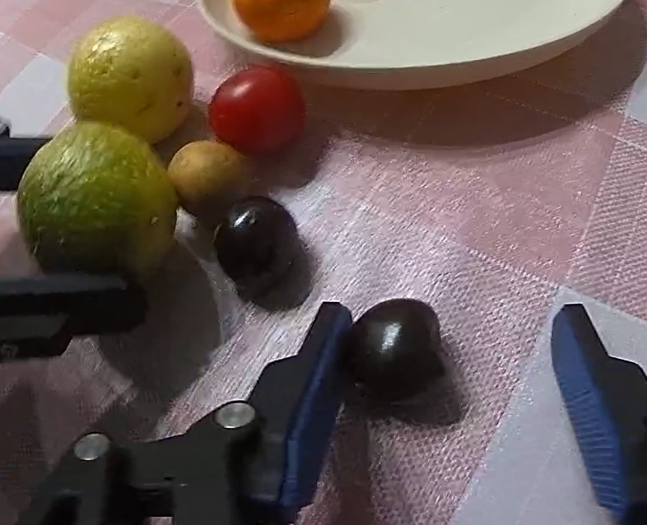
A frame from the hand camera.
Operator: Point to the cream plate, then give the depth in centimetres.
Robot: 469,5, 18.3 cm
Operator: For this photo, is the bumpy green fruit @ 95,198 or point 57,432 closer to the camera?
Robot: The bumpy green fruit @ 95,198.
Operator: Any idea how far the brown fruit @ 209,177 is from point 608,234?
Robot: 11.7 cm.
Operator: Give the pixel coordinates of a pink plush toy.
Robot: Can't see any pink plush toy.
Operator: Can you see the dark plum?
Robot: Yes.
